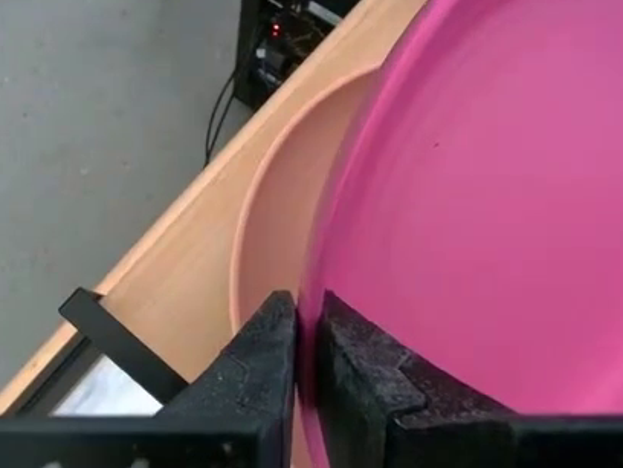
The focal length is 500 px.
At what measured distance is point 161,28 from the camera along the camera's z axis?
1270 mm

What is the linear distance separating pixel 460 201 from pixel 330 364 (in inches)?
2.64

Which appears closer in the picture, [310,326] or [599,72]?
[310,326]

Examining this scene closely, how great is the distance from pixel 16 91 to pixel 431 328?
4.402 ft

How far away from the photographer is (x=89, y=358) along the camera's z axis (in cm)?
27.9

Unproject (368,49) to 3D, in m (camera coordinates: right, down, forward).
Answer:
(0.027, -0.091, 0.248)

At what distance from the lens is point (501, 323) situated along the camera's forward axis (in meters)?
0.149

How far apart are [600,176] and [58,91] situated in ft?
4.278

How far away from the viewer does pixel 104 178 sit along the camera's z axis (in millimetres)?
1160

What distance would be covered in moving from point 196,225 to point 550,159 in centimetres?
14.3

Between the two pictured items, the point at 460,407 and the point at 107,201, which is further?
the point at 107,201

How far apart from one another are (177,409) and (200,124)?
124.0 cm

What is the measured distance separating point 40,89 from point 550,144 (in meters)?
1.320

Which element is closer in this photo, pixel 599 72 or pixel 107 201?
pixel 599 72

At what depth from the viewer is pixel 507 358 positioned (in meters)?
0.153

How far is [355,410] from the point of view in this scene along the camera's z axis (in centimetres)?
7.1

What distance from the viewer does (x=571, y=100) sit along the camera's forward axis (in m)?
0.140

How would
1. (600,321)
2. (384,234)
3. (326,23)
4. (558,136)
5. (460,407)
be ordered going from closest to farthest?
1. (460,407)
2. (384,234)
3. (558,136)
4. (600,321)
5. (326,23)

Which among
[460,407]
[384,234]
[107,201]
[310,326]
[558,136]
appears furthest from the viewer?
[107,201]

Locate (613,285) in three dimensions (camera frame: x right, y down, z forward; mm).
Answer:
(96, 16, 169)

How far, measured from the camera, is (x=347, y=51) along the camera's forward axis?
0.246 metres

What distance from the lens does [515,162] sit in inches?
5.39

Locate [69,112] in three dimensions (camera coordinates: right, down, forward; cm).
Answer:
(-60.7, -30.5, 117.7)
